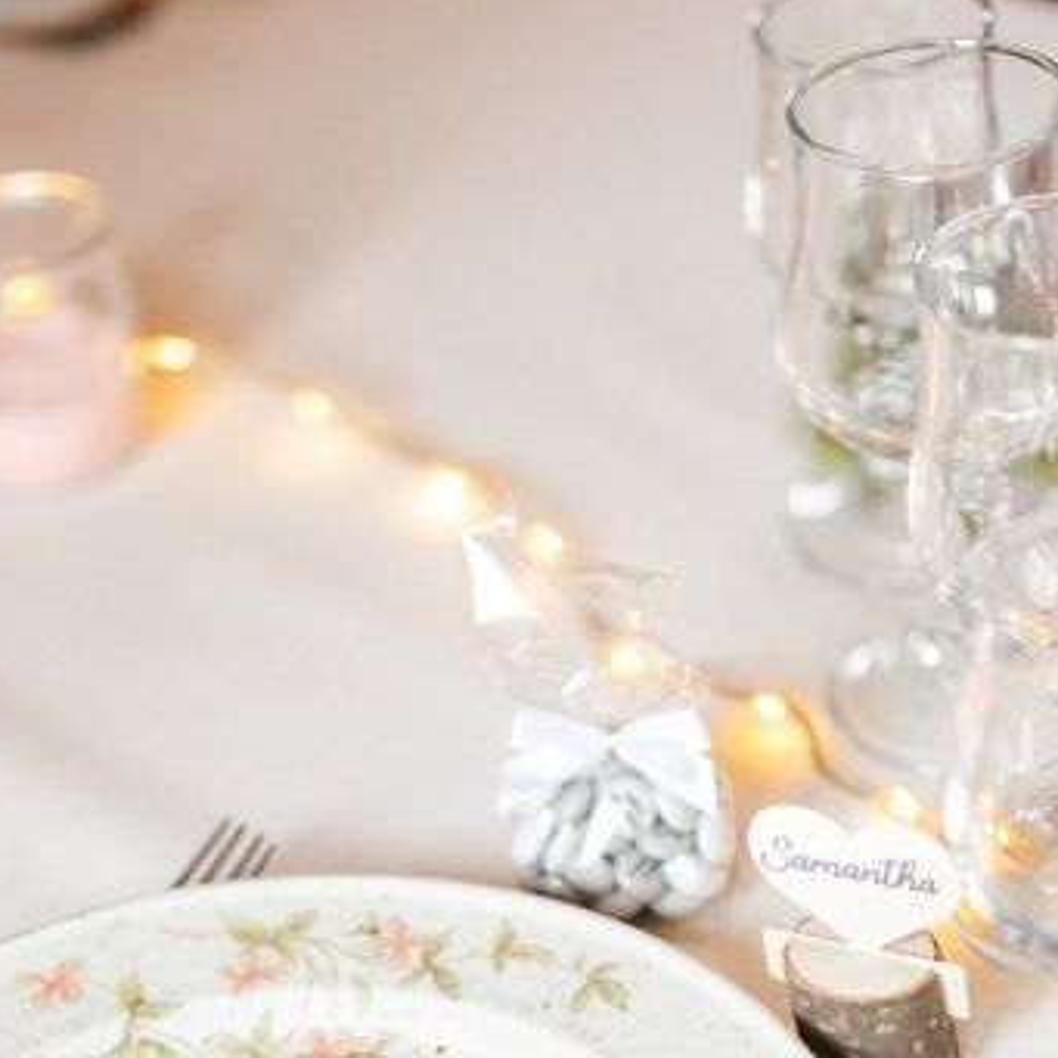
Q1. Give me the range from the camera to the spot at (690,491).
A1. Around 1.10 metres.

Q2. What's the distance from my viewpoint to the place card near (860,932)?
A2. Estimated at 0.90 metres.

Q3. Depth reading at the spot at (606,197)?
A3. Its depth is about 1.25 metres.

